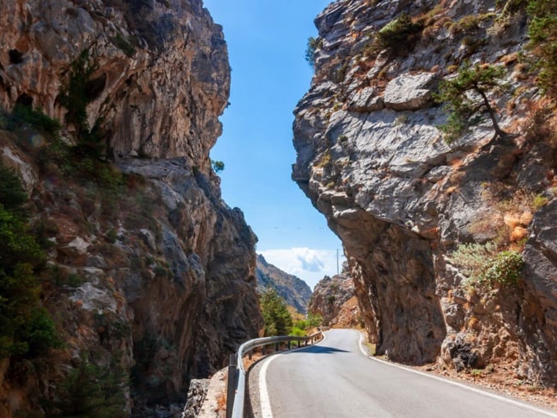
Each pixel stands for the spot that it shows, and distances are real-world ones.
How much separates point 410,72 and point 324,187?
9.25 meters

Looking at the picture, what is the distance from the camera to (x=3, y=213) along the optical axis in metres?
10.0

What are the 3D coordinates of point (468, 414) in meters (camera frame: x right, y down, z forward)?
(3.38, 3.67, 6.34)

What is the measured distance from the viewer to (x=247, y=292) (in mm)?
39907

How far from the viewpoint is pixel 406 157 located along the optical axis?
62.8 ft

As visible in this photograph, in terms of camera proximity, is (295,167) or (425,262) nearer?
(425,262)

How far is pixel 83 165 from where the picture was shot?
67.2 ft

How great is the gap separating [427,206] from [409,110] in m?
7.46

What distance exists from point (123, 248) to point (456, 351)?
50.0ft

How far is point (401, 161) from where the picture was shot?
19.3 m

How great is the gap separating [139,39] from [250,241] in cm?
2512

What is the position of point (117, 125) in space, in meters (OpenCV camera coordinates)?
(-13.37, -6.89, 28.93)

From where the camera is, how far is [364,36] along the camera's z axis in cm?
2990

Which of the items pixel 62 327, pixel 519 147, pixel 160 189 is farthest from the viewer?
pixel 160 189

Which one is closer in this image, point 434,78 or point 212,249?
point 434,78

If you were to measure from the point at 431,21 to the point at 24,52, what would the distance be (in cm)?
2510

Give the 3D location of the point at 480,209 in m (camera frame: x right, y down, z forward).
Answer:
(7.79, 0.02, 13.77)

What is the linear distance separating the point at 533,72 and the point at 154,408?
2353cm

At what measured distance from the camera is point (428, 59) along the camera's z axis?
22.5 meters

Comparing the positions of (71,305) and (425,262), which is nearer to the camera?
(71,305)

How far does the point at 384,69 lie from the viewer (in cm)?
2498

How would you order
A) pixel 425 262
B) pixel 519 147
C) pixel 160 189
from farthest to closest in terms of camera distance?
pixel 160 189, pixel 425 262, pixel 519 147

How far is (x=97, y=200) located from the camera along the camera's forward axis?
19.7 m
